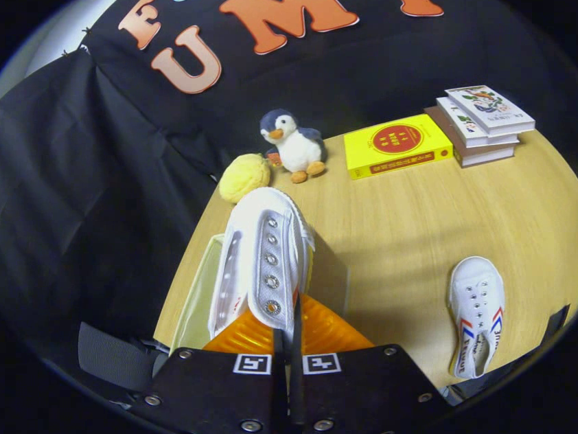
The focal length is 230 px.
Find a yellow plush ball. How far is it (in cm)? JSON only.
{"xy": [244, 176], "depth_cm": 63.0}
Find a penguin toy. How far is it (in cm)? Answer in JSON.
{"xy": [293, 144], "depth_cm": 59.1}
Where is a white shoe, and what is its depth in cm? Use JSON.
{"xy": [262, 255], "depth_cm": 13.3}
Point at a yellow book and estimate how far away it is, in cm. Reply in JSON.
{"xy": [396, 146], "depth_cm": 49.3}
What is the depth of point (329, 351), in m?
0.07
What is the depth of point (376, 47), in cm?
49.3
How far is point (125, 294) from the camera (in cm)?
75.7
